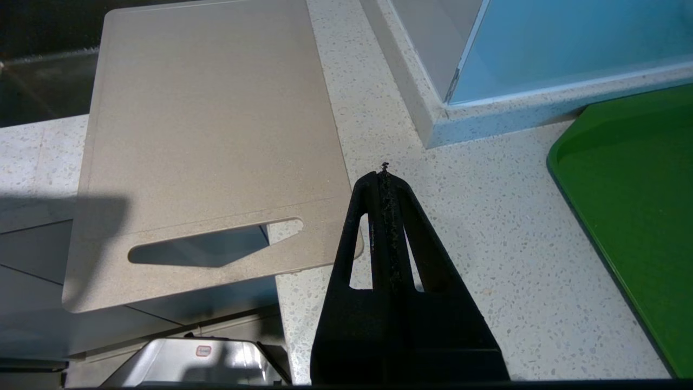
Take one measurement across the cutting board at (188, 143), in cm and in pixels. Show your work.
True size ≈ 24.0 cm
Endpoints: (81, 164), (333, 116)
Size in the image = √((333 − 81)² + (164 − 116)²) = 257 px
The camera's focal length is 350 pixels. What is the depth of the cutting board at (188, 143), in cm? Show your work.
Distance from the camera = focal length × true size ÷ size in the image = 350 × 24.0 ÷ 257 = 32.7 cm
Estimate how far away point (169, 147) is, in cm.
33.3
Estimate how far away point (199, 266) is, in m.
0.302
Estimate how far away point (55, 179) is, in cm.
32.2
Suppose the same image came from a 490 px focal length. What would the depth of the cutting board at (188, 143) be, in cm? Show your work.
Distance from the camera = focal length × true size ÷ size in the image = 490 × 24.0 ÷ 257 = 45.8 cm
